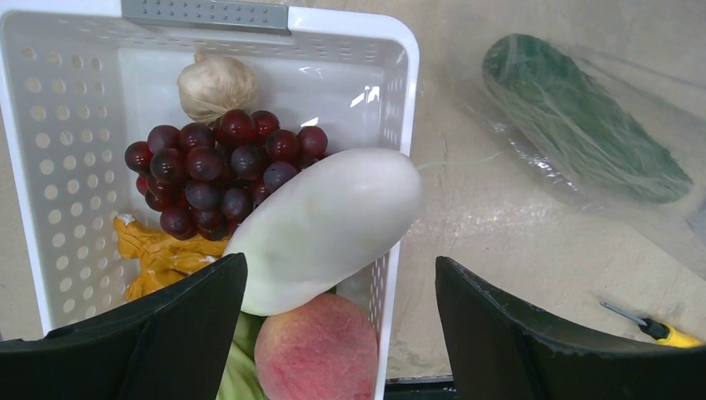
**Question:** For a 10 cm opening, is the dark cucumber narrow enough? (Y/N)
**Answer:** Y.

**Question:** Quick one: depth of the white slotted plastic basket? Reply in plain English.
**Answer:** In this image, the depth of the white slotted plastic basket is roughly 23.1 cm.

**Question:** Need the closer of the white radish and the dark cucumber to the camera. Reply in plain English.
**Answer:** In the depth comparison of the white radish and the dark cucumber, the closer one is the white radish.

